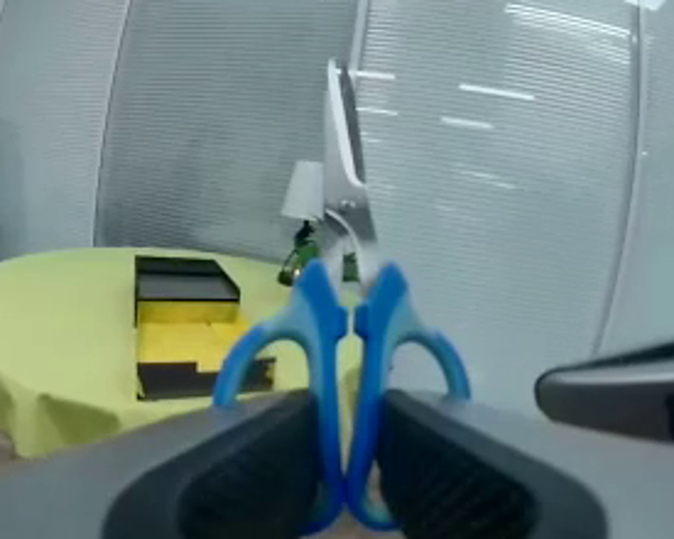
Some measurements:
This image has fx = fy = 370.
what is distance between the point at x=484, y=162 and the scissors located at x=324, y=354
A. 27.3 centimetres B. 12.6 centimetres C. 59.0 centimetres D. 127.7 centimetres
D
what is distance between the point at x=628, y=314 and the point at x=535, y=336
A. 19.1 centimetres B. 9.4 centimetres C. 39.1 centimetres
C
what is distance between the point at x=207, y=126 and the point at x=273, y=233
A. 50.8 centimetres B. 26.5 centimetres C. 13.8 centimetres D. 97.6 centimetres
A
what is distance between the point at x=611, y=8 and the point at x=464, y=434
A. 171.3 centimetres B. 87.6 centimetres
A
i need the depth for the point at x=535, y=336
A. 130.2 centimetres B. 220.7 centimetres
A
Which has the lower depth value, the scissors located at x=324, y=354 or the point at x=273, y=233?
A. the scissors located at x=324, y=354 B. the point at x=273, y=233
A
